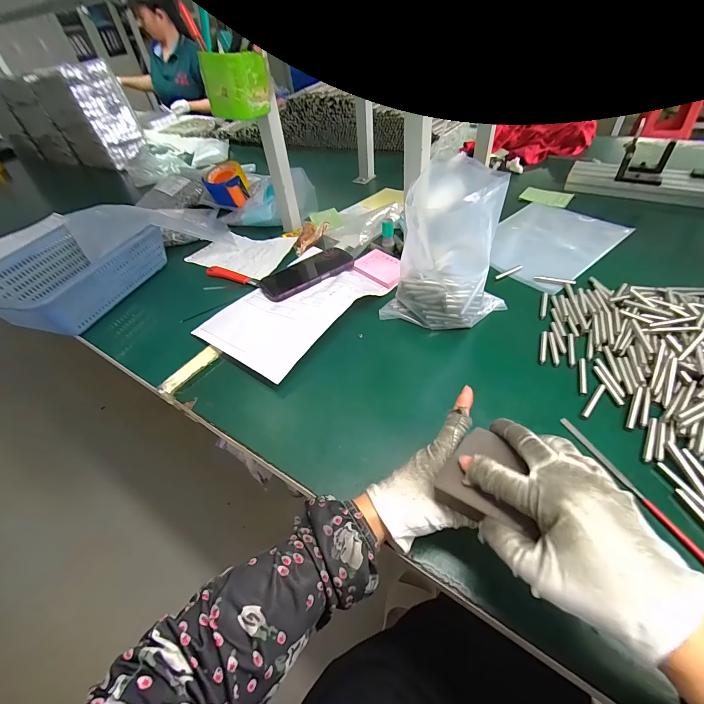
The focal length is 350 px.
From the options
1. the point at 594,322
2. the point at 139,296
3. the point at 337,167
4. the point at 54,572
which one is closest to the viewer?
the point at 594,322

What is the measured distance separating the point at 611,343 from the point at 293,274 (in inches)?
25.49

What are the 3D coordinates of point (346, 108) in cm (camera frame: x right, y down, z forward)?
(-1.9, -80.6, 114.3)

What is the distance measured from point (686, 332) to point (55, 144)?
243.3 centimetres

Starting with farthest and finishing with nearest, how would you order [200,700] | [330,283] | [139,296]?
[139,296], [330,283], [200,700]

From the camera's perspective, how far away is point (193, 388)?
0.476m

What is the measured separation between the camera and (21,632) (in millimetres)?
1364

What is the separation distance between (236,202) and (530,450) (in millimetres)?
888

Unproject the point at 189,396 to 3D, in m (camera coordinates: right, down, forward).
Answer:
(-0.222, 0.060, 0.469)

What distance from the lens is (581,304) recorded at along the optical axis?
1.668 ft

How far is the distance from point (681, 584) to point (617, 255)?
58.2 centimetres

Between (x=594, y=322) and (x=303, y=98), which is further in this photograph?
(x=303, y=98)

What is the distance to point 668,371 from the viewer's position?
0.403 meters

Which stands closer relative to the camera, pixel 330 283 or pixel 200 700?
pixel 200 700

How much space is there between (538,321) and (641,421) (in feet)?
0.596

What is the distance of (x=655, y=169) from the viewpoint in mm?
750

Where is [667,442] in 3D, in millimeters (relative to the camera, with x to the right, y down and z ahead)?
(324, 93, 355)

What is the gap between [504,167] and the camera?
0.925 m

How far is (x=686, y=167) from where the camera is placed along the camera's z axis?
0.741 metres

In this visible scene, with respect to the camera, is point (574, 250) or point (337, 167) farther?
point (337, 167)

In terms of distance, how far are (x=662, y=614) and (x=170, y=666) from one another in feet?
0.931

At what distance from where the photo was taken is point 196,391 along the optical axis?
47.1 cm

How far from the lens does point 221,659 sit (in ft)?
0.742
